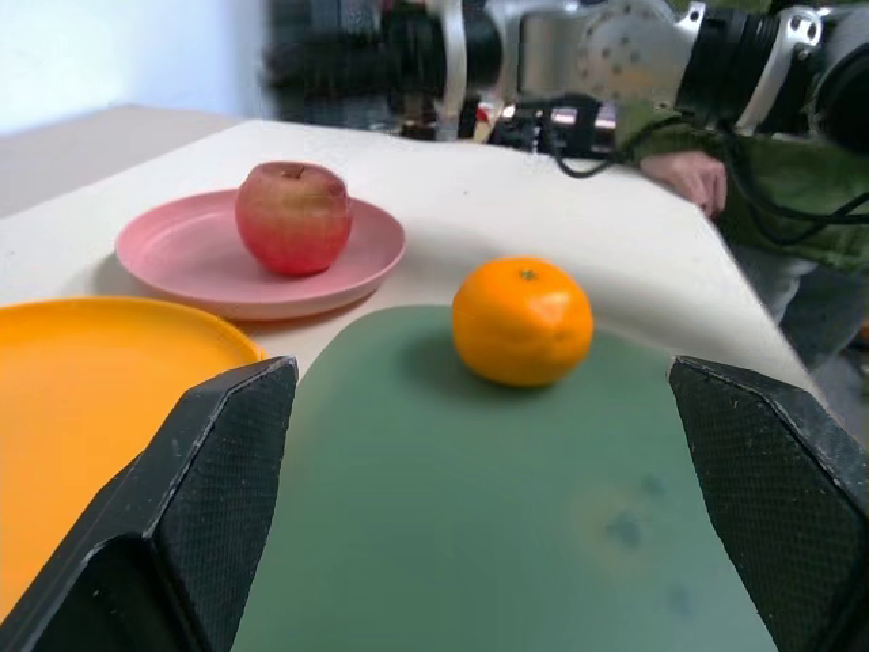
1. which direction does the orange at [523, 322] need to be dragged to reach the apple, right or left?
left
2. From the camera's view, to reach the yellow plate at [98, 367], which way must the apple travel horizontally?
left
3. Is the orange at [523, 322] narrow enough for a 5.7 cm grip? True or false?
false
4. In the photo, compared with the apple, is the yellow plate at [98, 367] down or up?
down
